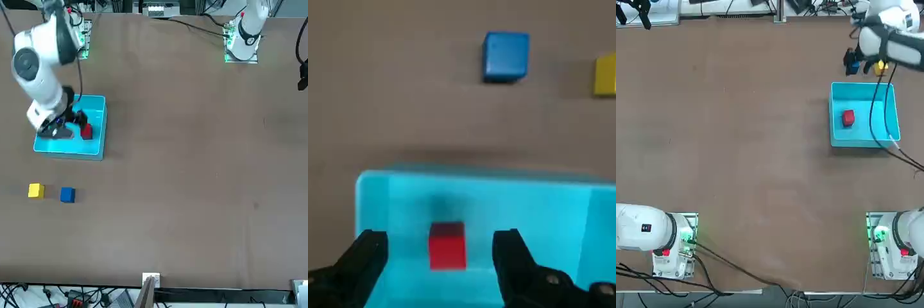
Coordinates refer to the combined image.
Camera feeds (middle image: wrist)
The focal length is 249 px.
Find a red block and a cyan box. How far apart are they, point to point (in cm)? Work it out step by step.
Red block: at (446, 244), depth ≈ 31.8 cm
Cyan box: at (609, 204), depth ≈ 32.9 cm
Difference in the image plane ≈ 22.3 cm
Depth difference = 32.9 - 31.8 = 1.1 cm
Total distance = √(difference in the image plane² + depth difference²) = √(22.3² + 1.1²) = 22.3 cm
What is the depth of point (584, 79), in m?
0.342
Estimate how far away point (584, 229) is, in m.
0.376
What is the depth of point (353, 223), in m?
0.368
